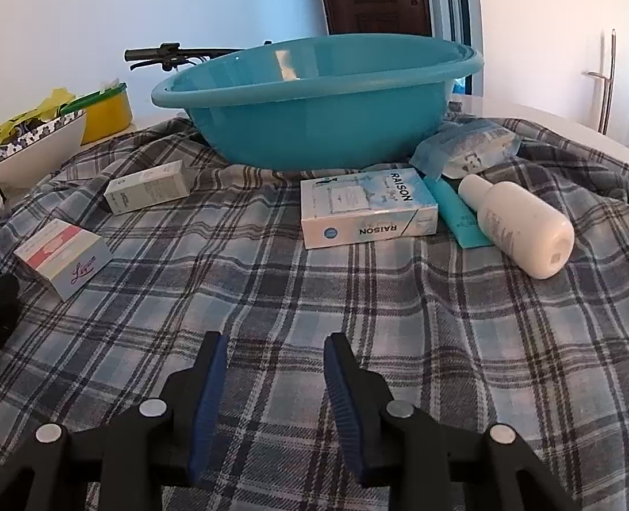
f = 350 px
Euclidean distance the spot at pixel (484,82) to the white bottle at pixel (519,226) = 1510 millimetres.
the white bottle at pixel (519,226) range from camera = 170 millimetres.
depth reading for the RAISON box at pixel (367,209) = 218 millimetres.
range the spot at pixel (148,225) to the plaid cloth at pixel (387,315) = 217 millimetres.
estimated 3D distance, the spot at pixel (485,11) to the RAISON box at pixel (367,209) = 1499 millimetres.
Euclidean distance the spot at pixel (262,425) to the spot at pixel (233,23) = 2072 millimetres.
the plaid cloth at pixel (387,315) camera depth = 181 millimetres.
depth at the spot at pixel (262,425) = 139 millimetres.
